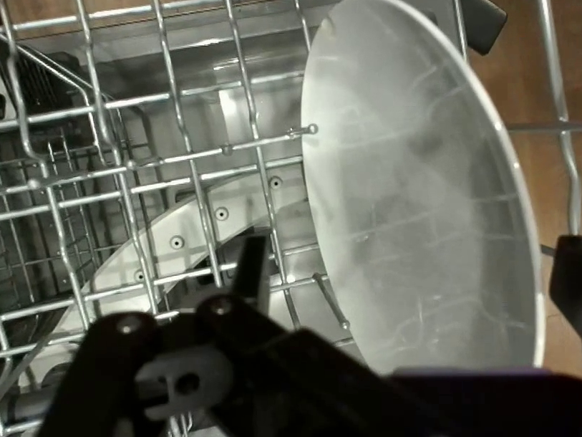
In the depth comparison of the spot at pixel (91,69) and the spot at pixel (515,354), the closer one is the spot at pixel (515,354).
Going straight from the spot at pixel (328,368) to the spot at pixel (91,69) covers 25.5 cm.
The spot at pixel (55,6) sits 83.4 cm from the camera.
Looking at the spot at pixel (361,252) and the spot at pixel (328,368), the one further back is the spot at pixel (361,252).
